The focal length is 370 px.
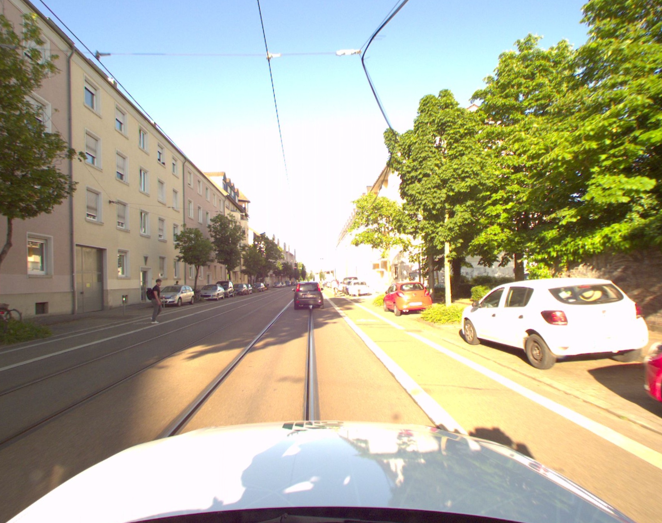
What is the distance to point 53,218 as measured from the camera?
57.0 feet

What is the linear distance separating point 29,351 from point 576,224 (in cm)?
1564

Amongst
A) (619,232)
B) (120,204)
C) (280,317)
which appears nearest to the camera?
(619,232)

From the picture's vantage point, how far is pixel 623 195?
9708 mm

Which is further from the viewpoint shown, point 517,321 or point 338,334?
point 338,334

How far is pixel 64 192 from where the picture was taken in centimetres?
1293

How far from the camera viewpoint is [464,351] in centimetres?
811

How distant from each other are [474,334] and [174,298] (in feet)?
66.6

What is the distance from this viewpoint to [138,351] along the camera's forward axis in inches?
311

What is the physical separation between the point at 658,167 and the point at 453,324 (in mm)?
6390

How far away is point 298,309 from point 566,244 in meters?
12.2

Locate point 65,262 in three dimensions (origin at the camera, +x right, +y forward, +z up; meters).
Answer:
(-13.47, 18.07, -0.08)

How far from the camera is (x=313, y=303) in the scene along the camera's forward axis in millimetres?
19385

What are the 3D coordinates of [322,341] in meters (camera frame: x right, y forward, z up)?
(-0.24, 8.99, -1.94)

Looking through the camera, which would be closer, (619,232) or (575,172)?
(619,232)

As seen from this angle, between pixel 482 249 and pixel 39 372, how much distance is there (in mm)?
17690

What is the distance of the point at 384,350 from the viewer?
801 centimetres

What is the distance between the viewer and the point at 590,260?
1064 centimetres

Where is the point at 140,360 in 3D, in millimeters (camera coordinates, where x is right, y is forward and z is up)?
(-3780, 7049, -1928)

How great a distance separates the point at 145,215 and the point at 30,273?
1299 cm

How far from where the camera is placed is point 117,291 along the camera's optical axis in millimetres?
22757

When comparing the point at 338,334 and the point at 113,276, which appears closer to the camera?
the point at 338,334

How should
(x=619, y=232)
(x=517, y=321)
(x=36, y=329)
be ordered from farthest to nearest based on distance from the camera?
1. (x=36, y=329)
2. (x=619, y=232)
3. (x=517, y=321)
